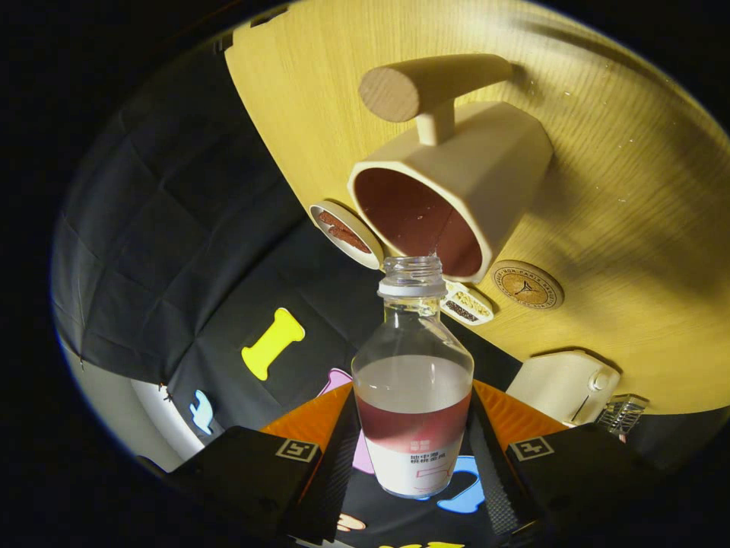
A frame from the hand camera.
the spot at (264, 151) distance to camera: 76.3 centimetres.
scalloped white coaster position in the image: Not in view.
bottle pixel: (413, 380)
